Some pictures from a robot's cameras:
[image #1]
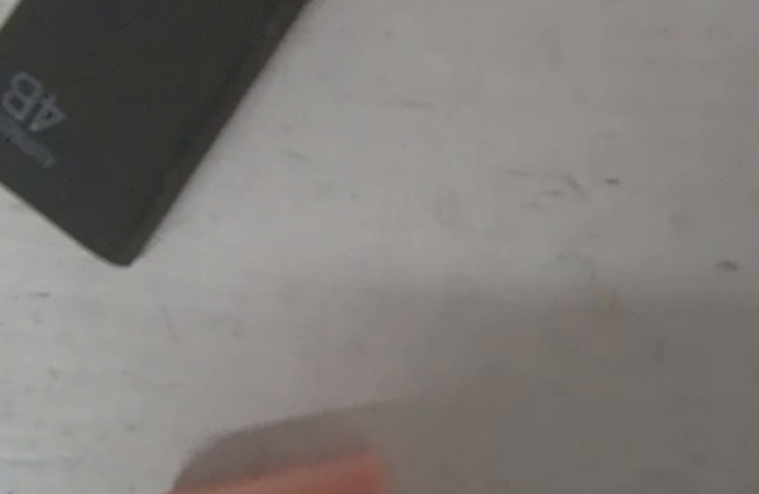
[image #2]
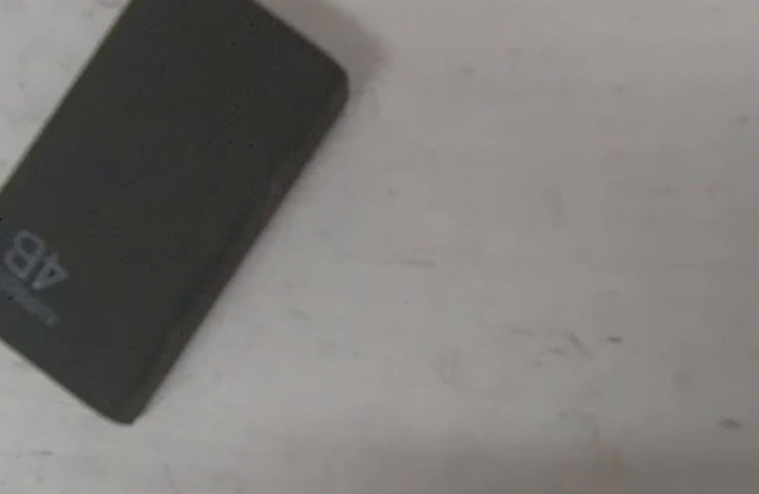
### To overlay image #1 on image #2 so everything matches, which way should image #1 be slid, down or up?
down

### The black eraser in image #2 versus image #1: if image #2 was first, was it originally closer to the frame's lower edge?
yes

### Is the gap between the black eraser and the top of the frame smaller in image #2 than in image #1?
no

